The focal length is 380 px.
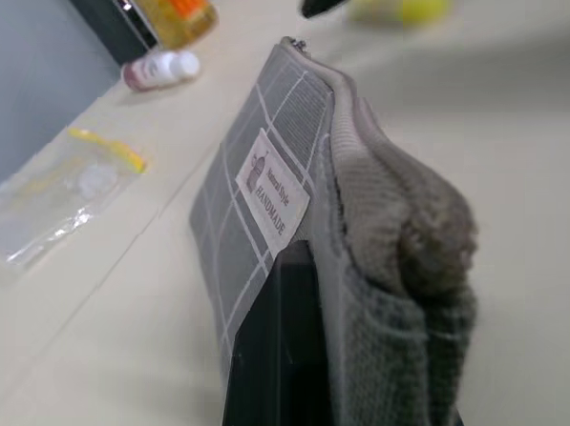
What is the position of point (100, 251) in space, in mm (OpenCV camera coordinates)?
(-142, 30, 286)

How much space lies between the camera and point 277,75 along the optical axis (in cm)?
16.3

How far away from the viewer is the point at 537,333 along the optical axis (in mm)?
117

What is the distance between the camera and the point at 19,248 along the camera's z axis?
0.330 metres

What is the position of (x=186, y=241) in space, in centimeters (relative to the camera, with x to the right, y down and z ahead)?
(-6.4, 1.9, 24.4)

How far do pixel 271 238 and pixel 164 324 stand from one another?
0.351 feet

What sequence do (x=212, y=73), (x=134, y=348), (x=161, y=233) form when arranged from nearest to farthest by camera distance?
(x=134, y=348) < (x=161, y=233) < (x=212, y=73)

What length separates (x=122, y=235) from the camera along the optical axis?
0.288 metres

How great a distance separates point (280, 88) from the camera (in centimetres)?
15.6

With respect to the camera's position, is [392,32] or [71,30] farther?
[71,30]

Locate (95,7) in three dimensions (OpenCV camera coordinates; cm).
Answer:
(-42.4, -46.1, 83.6)

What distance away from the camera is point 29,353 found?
237 millimetres

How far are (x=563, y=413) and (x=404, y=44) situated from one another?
26.2cm

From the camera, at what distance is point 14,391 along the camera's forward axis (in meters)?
0.217

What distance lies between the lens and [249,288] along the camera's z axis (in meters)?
0.133

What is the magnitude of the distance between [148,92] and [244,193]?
1.385 ft

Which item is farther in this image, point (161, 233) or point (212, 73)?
point (212, 73)

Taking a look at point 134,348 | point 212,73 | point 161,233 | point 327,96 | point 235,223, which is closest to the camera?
point 327,96

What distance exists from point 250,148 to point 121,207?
0.658 feet

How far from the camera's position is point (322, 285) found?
0.223 ft

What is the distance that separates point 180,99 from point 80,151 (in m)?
0.136

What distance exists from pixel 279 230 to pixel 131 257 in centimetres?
17.4

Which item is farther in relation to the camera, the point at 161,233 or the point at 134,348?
the point at 161,233
